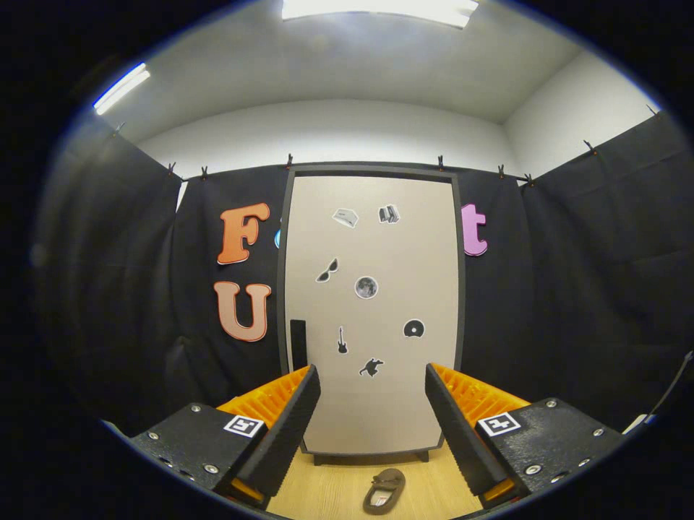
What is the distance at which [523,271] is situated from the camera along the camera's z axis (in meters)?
0.924

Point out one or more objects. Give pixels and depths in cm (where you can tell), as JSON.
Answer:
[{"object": "dark vertical handle", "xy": [298, 345], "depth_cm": 42.0}, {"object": "wooden floor", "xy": [330, 495]}, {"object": "cabinet", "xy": [370, 426], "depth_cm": 40.7}, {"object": "black cloth wall", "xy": [601, 289]}]

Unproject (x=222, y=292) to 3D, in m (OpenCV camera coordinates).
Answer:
(-0.608, 0.172, 1.024)

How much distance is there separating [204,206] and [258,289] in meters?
0.644

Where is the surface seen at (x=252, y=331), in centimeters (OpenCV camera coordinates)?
(-44.2, 36.8, 98.2)

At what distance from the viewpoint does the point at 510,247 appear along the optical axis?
100.4 cm

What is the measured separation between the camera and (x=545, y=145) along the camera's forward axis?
0.956 metres

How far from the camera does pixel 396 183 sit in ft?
1.586

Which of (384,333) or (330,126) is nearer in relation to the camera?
(384,333)

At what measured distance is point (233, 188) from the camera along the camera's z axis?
1145mm

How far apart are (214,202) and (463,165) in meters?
1.595

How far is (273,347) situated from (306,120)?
167.4cm

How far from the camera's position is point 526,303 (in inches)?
34.93

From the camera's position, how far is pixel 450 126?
4.789 feet

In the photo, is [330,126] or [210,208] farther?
[330,126]

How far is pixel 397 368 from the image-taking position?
424 mm

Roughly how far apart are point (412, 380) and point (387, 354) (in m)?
0.090

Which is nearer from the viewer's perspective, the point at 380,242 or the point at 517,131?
the point at 380,242
